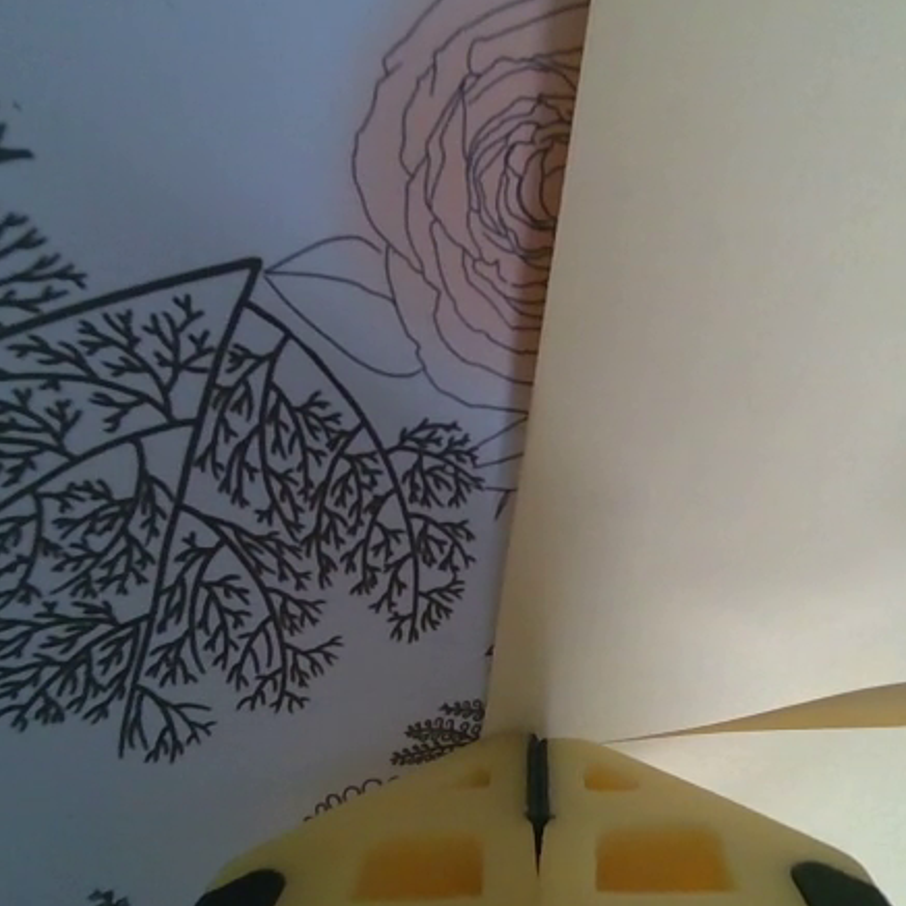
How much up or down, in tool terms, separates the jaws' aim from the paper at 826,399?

Nudge it 4.0 centimeters up.

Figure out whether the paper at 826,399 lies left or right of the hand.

Right.

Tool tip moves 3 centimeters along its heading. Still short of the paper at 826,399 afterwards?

no

